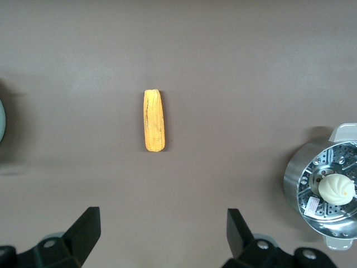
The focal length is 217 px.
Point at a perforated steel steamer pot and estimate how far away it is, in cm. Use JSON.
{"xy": [295, 185], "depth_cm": 50.1}
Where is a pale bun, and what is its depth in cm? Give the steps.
Location: (333, 188)
Edge pixels: (330, 203), (342, 175)
Span in pixels = √((342 - 330)² + (203 - 175)²) = 30 px
Actual span ≈ 7.8 cm
Distance from the camera = focal length · actual span / span in pixels = 217 · 7.8 / 30 = 56.4 cm
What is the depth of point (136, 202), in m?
0.601
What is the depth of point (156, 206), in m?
0.600
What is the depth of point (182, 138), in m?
0.570
